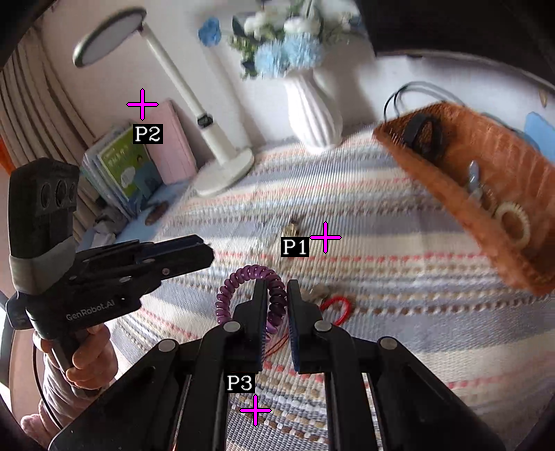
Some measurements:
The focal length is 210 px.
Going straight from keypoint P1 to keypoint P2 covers 67.6cm.
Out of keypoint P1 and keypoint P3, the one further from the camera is keypoint P1.
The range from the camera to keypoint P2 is 48.9cm.
